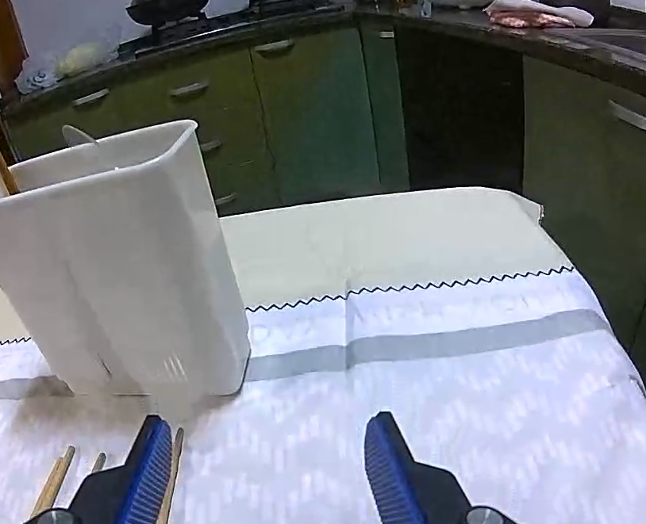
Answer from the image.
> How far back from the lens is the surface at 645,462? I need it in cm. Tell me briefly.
About 20.7 cm.
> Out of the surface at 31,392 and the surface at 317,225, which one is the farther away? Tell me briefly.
The surface at 317,225.
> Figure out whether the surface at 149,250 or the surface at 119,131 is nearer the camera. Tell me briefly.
Should be the surface at 149,250.
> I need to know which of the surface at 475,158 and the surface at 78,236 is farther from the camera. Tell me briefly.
It would be the surface at 475,158.
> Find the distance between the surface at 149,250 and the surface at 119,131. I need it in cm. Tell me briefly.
Around 152.8 cm.
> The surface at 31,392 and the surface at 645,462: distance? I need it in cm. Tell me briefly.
That's roughly 41.6 cm.
